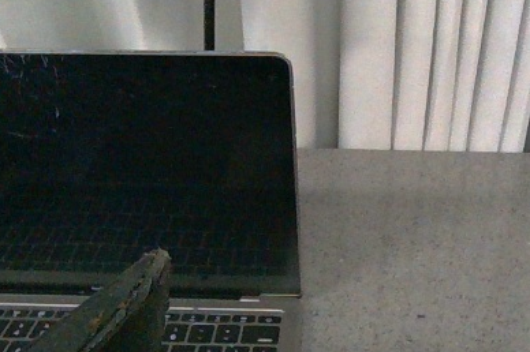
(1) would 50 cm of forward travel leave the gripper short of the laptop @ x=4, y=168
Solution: No.
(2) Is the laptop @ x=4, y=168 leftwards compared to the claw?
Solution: Yes.
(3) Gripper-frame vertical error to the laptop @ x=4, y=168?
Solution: Down by 11.9 cm.
